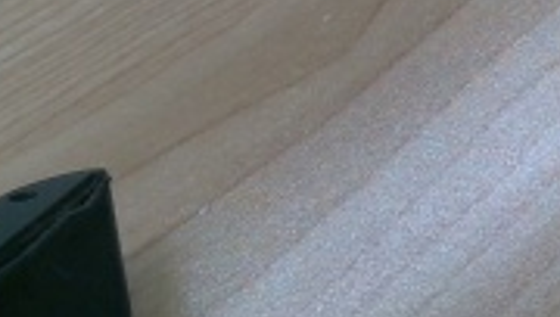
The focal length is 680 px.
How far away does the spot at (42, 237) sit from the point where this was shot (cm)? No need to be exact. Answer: 7 centimetres
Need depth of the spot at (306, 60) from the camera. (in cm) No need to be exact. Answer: 12 centimetres
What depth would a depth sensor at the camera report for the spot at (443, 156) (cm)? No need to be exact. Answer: 10 centimetres
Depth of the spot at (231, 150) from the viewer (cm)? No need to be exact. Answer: 11 centimetres
